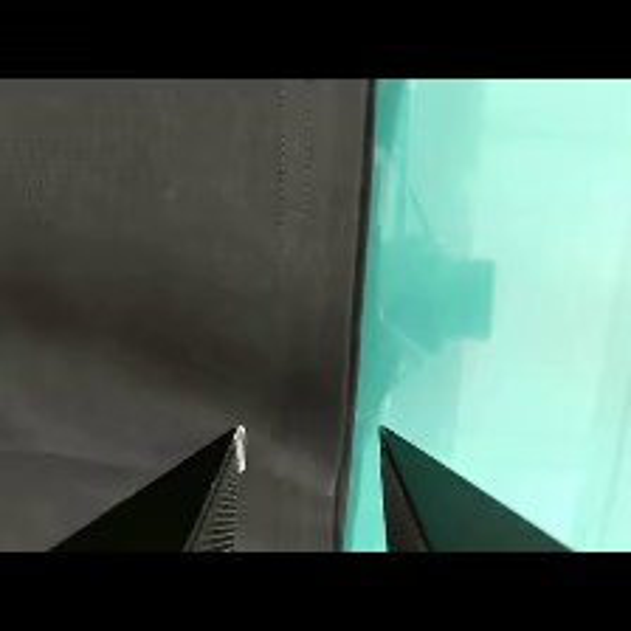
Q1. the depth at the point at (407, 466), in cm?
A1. 14.2 cm

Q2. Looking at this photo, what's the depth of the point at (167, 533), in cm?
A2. 10.8 cm

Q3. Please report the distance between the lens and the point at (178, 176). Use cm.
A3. 18.7 cm

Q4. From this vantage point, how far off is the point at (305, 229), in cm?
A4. 19.0 cm

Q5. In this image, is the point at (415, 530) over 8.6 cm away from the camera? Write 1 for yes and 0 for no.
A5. 1

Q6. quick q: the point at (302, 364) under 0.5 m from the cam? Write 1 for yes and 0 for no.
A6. 1

